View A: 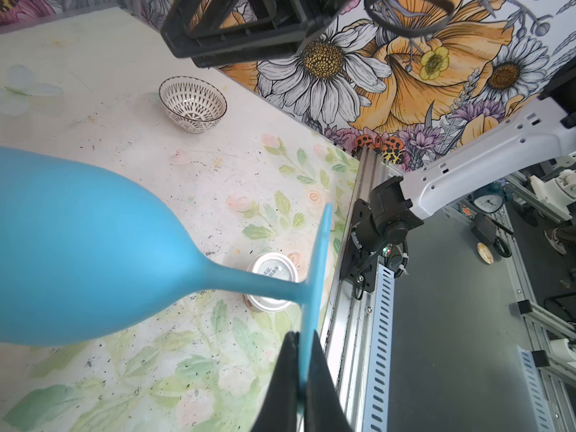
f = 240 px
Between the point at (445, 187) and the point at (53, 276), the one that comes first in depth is the point at (53, 276).
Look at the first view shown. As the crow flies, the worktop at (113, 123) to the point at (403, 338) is 62 centimetres.
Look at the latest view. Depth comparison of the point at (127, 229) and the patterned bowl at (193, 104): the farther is the patterned bowl at (193, 104).
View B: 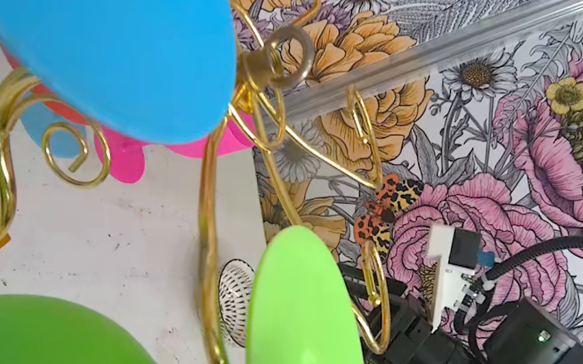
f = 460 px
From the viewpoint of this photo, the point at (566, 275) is 69 centimetres away.
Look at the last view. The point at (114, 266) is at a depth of 52 centimetres.
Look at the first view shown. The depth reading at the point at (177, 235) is 11 centimetres.
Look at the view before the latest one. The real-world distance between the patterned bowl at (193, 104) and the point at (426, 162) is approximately 61 centimetres.
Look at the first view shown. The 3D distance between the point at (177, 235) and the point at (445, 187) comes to 37 centimetres.
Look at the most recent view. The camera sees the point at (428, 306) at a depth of 42 centimetres.
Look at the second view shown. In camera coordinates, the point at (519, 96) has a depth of 78 centimetres.
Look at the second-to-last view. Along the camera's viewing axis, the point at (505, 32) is 44 centimetres out.
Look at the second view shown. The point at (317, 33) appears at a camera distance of 77 centimetres.
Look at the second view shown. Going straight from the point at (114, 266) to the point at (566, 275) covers 66 centimetres.
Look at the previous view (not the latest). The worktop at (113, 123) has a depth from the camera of 44 centimetres.
